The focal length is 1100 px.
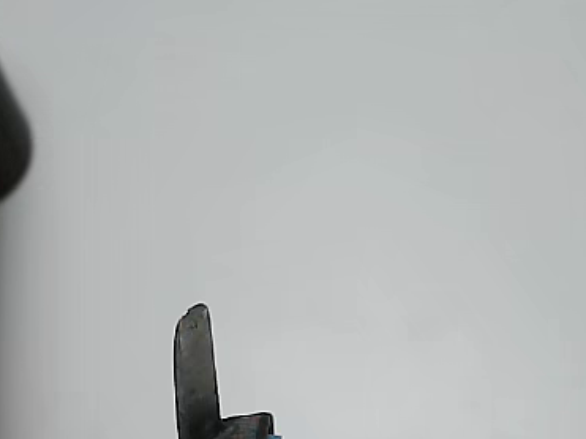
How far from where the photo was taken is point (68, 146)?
0.33 m

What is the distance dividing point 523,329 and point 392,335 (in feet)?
0.12

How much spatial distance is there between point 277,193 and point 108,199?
0.05 metres

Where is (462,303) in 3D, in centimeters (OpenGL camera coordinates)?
(4.5, -2.3, -29.1)

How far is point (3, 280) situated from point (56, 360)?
3.1 cm

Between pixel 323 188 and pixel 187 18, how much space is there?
3.02 inches

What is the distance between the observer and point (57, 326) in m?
0.30

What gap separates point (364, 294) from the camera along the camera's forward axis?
29.4 cm

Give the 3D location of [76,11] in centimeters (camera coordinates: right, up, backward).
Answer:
(-7.2, 6.9, -34.8)

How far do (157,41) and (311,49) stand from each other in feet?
0.16

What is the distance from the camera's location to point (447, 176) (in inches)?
12.12

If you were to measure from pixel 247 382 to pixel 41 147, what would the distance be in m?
0.10

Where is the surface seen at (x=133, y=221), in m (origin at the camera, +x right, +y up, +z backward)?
(-0.046, -0.001, -0.311)

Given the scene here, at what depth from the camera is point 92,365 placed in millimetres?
294

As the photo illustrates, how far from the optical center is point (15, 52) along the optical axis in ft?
1.13

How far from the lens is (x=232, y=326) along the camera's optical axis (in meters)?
0.29

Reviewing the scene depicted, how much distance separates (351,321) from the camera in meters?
0.29

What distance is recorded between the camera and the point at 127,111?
12.91 inches
